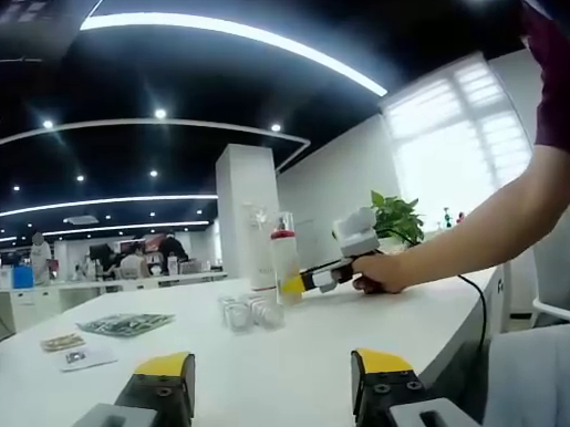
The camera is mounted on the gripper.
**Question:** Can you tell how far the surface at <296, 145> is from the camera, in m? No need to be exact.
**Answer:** ~3.6 m.

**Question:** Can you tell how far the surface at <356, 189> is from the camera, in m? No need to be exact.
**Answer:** ~2.9 m.

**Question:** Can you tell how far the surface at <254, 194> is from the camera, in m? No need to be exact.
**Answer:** ~3.1 m.

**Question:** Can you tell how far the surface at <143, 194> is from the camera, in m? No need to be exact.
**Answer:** ~4.0 m.

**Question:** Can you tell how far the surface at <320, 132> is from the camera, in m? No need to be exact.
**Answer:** ~3.2 m.

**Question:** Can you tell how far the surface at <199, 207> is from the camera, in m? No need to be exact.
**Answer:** ~5.0 m.

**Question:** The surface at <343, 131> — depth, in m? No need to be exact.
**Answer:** ~3.2 m.

